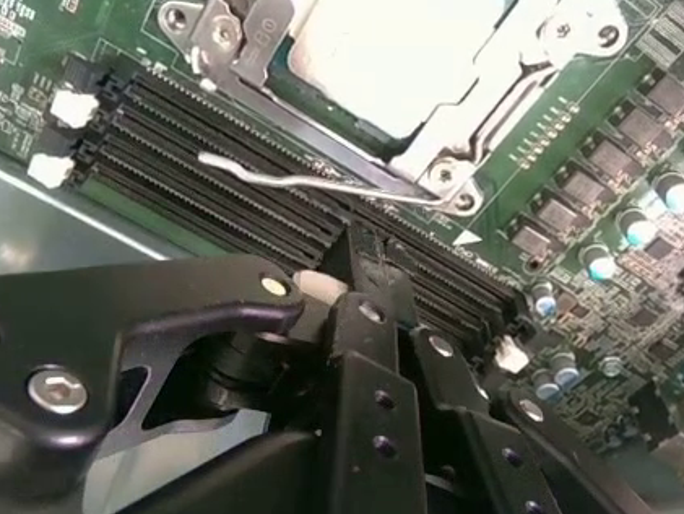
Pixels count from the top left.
what is distance of the spot at pixel (124, 80) to the camera
Use centimetres. Answer: about 16.8 centimeters
Looking at this photo, is the spot at pixel (642, 353) or the spot at pixel (452, 169) farther from where the picture was taken? Answer: the spot at pixel (642, 353)
So which is further, the spot at pixel (551, 304) or the spot at pixel (112, 350)? Answer: the spot at pixel (551, 304)
Next, the distance between the spot at pixel (124, 80) and the spot at pixel (551, 304). Use centimetres. Answer: about 14.0 centimeters
